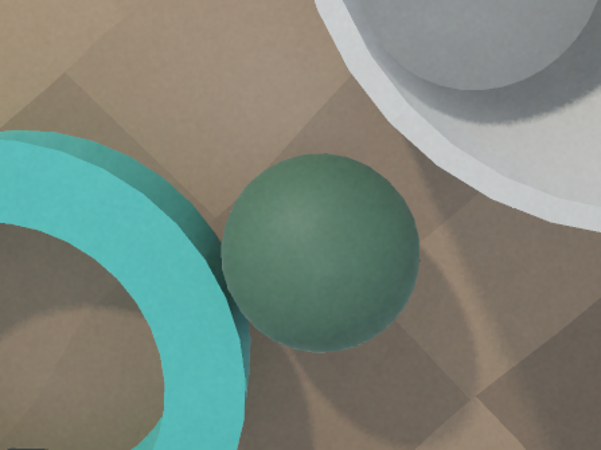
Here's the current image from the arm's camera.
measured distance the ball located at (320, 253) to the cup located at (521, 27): 75 mm.
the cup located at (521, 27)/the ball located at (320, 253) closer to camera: The ball.
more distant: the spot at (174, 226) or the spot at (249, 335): The spot at (249, 335).
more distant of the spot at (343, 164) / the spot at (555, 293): The spot at (555, 293).
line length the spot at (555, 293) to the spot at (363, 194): 71 mm.
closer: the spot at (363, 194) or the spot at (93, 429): The spot at (363, 194).
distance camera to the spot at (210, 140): 161 mm.
